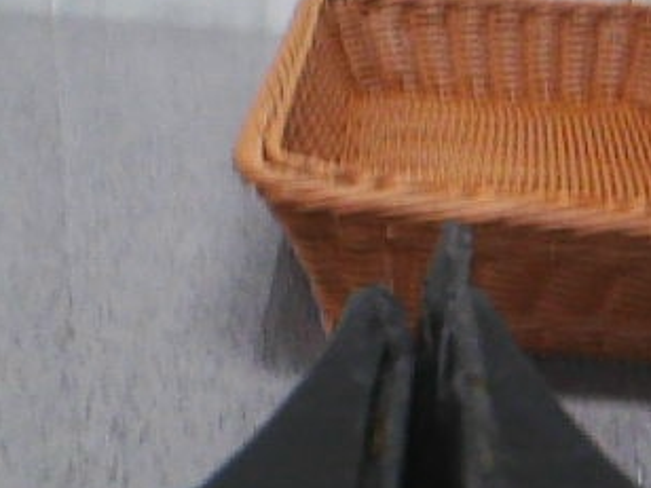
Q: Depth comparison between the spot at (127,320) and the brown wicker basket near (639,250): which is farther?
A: spot at (127,320)
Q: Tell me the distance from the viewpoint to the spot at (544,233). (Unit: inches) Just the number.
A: 11.6
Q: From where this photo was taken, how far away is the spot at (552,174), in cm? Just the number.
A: 48.5
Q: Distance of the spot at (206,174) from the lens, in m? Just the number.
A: 0.497
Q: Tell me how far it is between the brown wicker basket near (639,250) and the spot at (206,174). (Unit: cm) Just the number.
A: 25.0
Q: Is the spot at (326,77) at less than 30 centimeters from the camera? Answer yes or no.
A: No.
